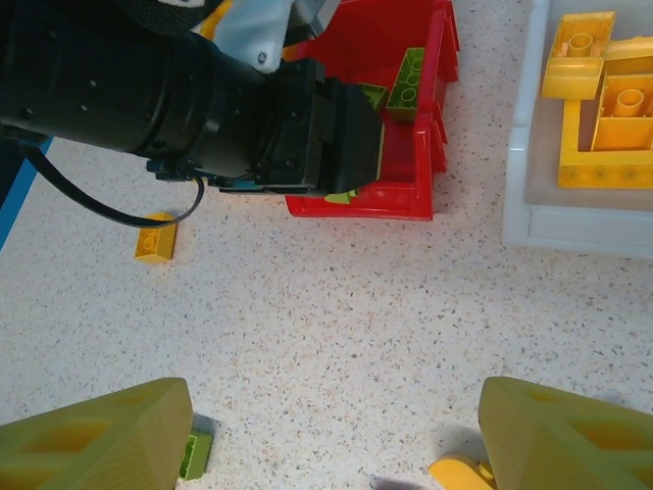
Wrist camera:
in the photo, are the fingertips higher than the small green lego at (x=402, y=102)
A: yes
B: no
B
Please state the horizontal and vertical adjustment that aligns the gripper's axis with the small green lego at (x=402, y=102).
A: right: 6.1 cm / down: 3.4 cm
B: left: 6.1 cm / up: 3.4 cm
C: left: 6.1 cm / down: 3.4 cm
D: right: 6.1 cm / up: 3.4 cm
D
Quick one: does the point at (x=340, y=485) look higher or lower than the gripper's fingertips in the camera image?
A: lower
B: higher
A
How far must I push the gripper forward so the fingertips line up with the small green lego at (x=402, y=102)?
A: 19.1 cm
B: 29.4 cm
B
